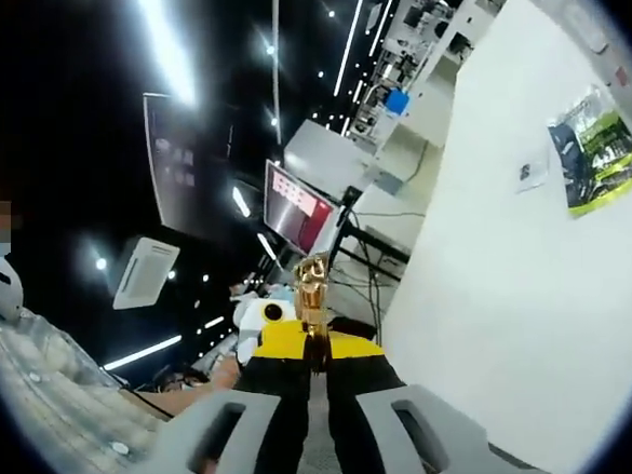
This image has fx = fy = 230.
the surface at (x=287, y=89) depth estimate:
3591 mm
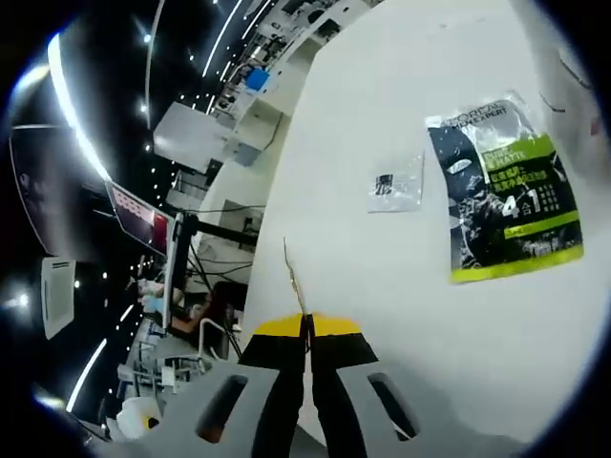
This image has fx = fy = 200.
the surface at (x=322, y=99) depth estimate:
416 mm
